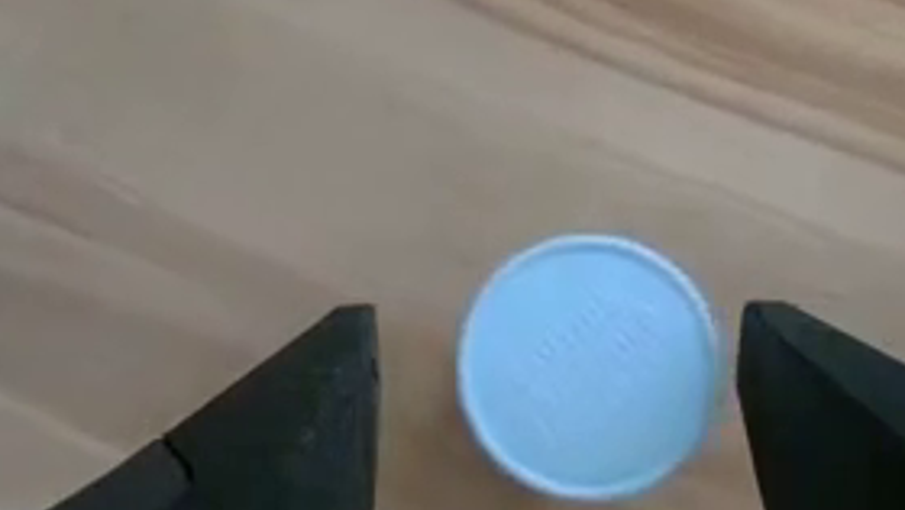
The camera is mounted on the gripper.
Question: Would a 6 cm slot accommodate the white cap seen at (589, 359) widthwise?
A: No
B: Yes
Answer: B: Yes

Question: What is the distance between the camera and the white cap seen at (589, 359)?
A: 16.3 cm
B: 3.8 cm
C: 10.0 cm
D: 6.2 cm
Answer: C: 10.0 cm

